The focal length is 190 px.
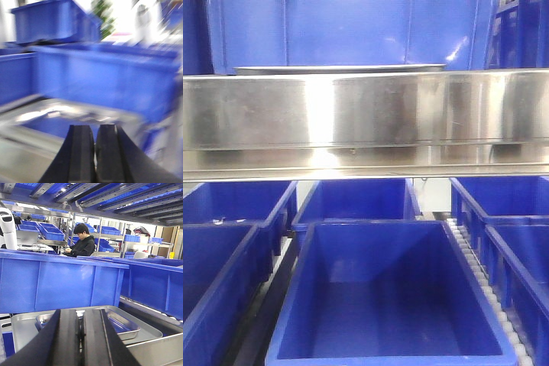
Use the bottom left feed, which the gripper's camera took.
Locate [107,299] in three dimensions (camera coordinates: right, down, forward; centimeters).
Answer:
(6.0, 9.3, 71.3)

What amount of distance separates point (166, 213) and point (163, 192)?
0.378 metres

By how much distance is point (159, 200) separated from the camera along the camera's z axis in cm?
97.2

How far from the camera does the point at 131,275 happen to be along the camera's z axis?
85.2 cm

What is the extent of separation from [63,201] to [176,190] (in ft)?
1.808

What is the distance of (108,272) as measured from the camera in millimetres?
691

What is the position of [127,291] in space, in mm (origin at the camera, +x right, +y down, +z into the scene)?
(163, 74, 867)

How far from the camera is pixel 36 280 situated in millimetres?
549

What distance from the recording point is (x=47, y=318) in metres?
0.510

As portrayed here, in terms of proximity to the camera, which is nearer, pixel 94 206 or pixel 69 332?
pixel 69 332

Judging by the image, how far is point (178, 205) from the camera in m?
1.037

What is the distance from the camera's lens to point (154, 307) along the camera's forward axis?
74.4cm

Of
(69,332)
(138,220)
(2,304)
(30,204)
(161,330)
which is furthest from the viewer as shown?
(138,220)

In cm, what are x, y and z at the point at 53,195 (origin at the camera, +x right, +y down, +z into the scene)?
(-20.6, -43.8, 101.1)

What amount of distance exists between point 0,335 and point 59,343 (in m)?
0.376

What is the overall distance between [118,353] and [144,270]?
74.3cm

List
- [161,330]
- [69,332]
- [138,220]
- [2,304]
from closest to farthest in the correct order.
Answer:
1. [69,332]
2. [2,304]
3. [161,330]
4. [138,220]

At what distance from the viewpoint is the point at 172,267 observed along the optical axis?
68.9 centimetres

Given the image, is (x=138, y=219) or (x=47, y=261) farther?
(x=138, y=219)

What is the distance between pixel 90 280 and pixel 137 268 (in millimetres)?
263

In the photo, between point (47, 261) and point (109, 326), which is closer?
point (109, 326)

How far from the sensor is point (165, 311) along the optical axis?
706mm

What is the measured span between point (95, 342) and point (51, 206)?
3.371ft
